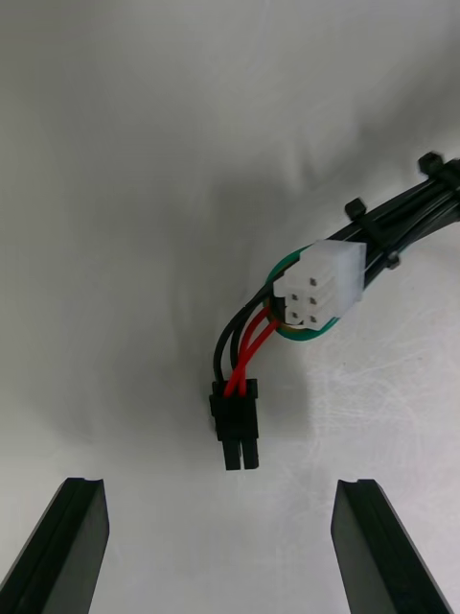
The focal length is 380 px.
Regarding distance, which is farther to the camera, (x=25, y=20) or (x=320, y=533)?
(x=320, y=533)

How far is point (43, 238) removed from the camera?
108 mm

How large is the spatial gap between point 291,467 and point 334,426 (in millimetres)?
21

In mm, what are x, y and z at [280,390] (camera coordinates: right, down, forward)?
(18, 27, 123)

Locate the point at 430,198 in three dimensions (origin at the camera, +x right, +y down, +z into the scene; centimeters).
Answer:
(4.9, -2.6, 8.9)

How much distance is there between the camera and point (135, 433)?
12.2 cm

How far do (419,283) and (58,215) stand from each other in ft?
0.363

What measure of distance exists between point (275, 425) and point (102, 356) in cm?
6.0

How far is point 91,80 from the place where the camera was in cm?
10.0

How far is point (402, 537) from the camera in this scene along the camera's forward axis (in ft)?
0.293

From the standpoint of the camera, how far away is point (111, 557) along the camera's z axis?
0.130 m

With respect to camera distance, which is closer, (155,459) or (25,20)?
(25,20)

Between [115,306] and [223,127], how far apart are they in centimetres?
6.0

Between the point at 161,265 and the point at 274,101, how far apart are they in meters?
0.056

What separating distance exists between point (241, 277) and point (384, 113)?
62mm

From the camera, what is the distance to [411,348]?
0.122 meters

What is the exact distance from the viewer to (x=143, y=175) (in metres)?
0.106

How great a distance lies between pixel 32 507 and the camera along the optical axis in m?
0.124

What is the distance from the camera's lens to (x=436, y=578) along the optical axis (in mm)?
141

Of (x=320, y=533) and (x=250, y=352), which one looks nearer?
(x=250, y=352)

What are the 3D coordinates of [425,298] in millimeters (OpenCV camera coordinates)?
(64, -3, 119)
